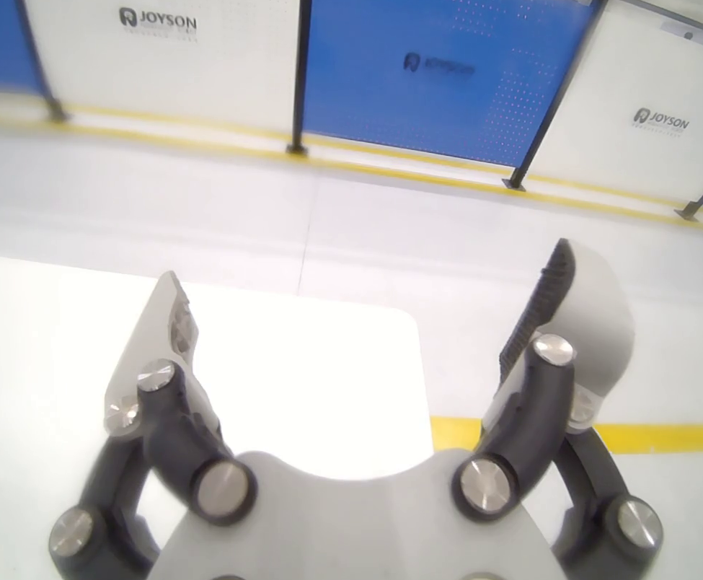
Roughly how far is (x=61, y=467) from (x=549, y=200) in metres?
2.400

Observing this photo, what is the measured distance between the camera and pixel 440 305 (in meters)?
1.379

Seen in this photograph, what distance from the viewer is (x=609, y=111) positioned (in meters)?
1.856

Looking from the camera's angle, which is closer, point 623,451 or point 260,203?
point 623,451

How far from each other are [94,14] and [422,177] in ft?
6.302

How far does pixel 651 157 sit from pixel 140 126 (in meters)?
3.241

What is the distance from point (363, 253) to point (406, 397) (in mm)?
1140

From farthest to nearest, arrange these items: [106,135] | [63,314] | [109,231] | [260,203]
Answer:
[106,135]
[260,203]
[109,231]
[63,314]

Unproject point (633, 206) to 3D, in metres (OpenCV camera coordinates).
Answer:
(1.942, -0.563, 2.190)

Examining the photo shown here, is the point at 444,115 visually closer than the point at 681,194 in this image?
Yes

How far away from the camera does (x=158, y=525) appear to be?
0.304 metres

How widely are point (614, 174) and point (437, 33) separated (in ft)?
5.142

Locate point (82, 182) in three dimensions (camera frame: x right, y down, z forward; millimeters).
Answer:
(-1273, -505, 1592)

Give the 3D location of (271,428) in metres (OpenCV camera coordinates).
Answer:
(-0.082, 0.140, 0.371)

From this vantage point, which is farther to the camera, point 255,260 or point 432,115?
point 432,115

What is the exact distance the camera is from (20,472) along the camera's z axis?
0.311m

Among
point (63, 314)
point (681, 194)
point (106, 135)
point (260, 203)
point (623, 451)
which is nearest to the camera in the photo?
point (63, 314)

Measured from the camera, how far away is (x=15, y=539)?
0.278 m

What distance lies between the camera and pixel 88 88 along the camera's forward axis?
6.022 feet

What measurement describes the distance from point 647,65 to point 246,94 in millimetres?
2272

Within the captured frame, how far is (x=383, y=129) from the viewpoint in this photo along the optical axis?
1.974m

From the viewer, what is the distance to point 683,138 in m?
1.949

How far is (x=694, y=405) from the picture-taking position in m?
1.209
